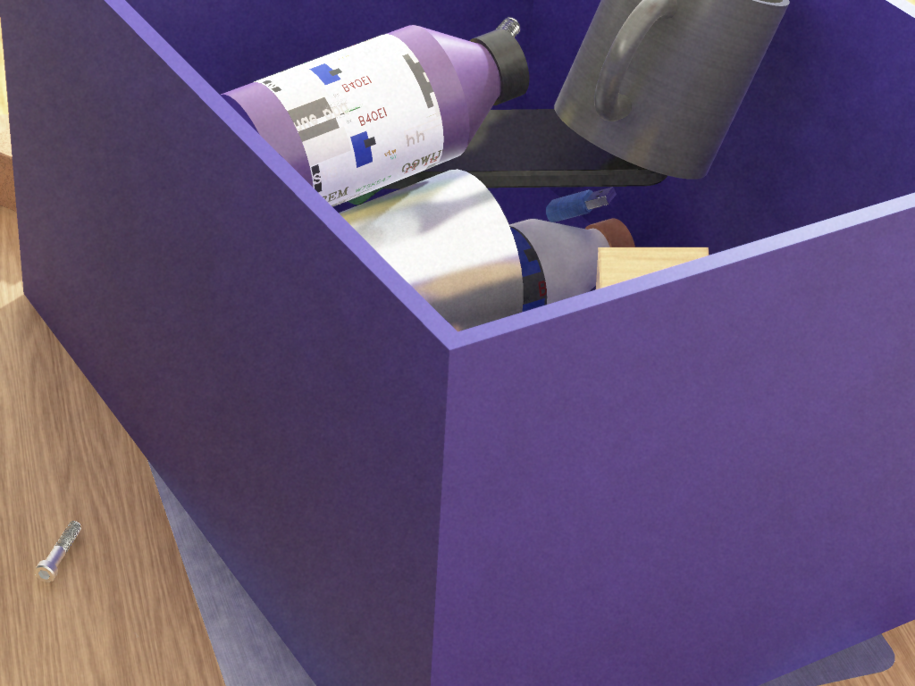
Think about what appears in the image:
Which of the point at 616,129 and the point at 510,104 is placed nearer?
the point at 616,129

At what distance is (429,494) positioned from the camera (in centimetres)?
70.6

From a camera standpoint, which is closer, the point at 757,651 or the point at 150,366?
the point at 757,651

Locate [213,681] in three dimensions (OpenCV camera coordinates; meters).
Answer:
(-0.098, 0.136, 0.849)

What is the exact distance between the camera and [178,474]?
92.9 centimetres

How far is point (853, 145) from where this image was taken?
929 mm

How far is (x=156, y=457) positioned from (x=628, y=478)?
0.28 meters

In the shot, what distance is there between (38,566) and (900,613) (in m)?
0.36

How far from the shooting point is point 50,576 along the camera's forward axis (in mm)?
888

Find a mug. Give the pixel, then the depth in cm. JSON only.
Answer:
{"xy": [667, 78], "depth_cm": 88.4}

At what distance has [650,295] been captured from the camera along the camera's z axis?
2.298 feet

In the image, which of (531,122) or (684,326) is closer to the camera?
(684,326)

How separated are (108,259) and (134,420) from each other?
7.8 centimetres

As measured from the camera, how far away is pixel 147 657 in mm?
858

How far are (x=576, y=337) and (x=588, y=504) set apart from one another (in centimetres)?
7.7

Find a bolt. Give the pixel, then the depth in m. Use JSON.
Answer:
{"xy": [57, 553], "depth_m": 0.896}

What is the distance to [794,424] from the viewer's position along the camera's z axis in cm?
78.0

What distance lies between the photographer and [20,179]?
1016 mm

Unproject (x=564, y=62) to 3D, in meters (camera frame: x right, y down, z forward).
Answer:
(0.057, -0.148, 1.120)
